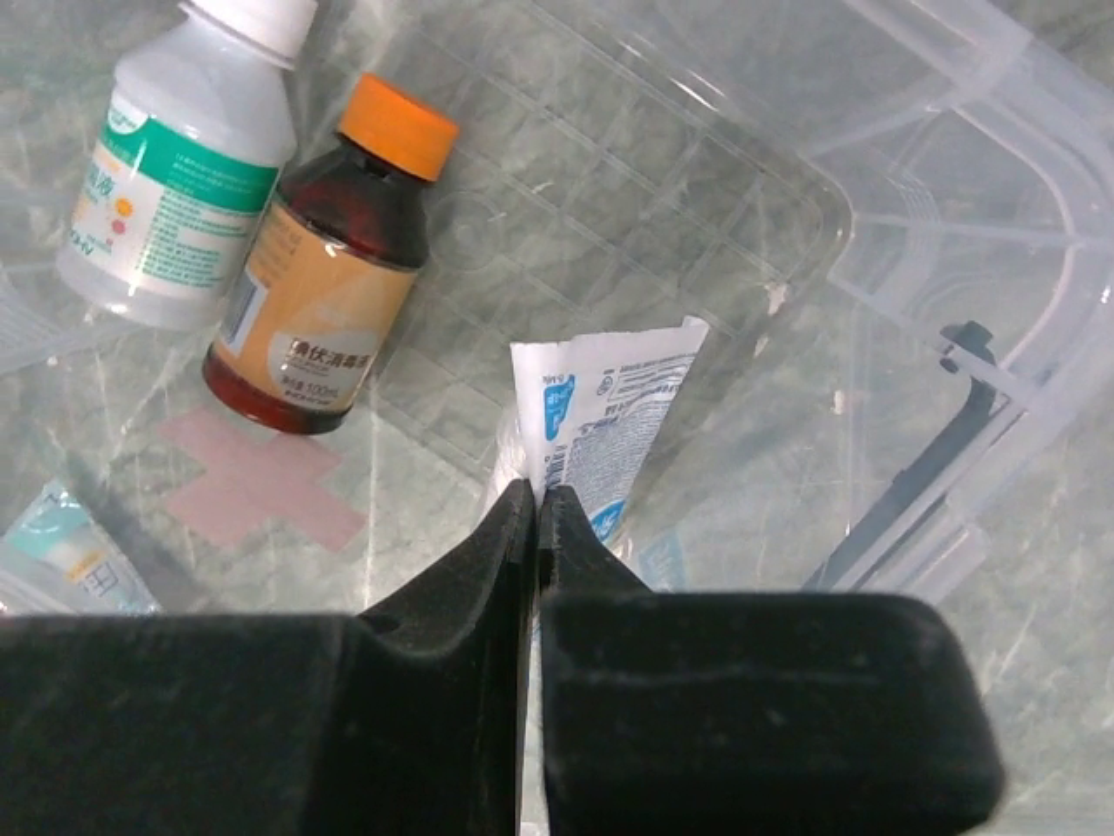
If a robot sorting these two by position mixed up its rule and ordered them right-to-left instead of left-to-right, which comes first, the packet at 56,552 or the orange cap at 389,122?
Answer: the orange cap
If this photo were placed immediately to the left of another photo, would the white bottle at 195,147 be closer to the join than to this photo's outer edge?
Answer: no
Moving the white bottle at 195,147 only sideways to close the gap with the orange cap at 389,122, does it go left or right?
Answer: right
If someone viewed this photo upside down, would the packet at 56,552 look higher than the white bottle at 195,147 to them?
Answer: yes
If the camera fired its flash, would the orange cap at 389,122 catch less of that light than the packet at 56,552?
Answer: no
